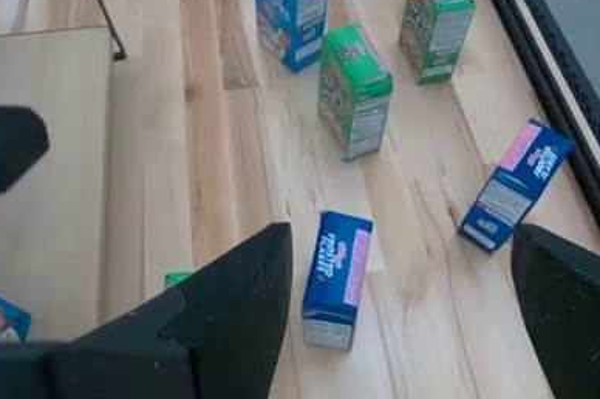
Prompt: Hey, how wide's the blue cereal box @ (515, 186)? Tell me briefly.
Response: Close to 0.038 m.

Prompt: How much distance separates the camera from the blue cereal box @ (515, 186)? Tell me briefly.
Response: About 0.398 m.

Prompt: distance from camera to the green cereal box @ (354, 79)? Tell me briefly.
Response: I'd estimate 0.435 m.

